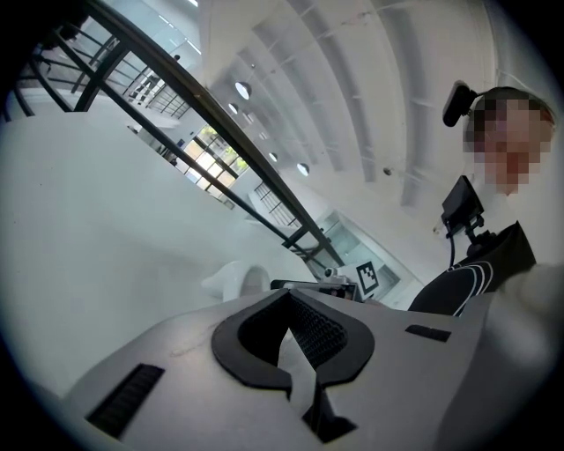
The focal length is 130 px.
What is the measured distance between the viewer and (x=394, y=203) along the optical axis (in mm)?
3638

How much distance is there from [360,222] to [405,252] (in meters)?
1.686

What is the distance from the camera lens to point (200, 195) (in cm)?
41.3

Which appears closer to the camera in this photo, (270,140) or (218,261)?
(218,261)

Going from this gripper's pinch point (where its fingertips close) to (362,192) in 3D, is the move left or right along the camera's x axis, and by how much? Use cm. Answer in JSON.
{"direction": "right", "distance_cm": 281.7}

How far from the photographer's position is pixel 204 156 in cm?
529.3

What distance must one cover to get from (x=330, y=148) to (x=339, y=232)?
3546 millimetres

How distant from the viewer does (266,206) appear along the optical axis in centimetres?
670.6

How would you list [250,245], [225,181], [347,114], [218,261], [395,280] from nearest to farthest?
[218,261] → [250,245] → [347,114] → [395,280] → [225,181]

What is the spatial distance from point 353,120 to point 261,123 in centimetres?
419.5

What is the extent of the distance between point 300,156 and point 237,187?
3.605 meters

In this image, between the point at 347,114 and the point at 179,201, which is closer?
the point at 179,201

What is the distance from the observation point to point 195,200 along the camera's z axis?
0.360 m

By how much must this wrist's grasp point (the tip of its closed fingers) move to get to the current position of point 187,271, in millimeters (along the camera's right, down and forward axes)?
(-170, 24, 76)

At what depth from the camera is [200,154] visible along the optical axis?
5.122 meters

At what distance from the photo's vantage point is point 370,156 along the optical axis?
343.3cm

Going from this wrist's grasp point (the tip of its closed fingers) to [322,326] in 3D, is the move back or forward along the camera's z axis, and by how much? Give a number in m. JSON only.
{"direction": "back", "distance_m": 0.045}

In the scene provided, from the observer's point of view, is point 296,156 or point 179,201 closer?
point 179,201

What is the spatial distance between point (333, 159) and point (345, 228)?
297.5 centimetres

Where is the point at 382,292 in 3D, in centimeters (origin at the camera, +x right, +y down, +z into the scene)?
(378.4, 264.1, 418.1)

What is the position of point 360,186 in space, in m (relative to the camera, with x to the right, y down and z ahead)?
(2.831, -1.456, 4.467)

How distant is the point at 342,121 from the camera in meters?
3.160

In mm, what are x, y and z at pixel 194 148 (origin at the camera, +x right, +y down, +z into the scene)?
(-4095, -3491, 4858)

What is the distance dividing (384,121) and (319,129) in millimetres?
2376

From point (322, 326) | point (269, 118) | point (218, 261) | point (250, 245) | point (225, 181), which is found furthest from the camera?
point (225, 181)

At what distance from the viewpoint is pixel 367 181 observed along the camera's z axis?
427.9 centimetres

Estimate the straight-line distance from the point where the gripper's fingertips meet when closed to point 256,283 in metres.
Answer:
0.110
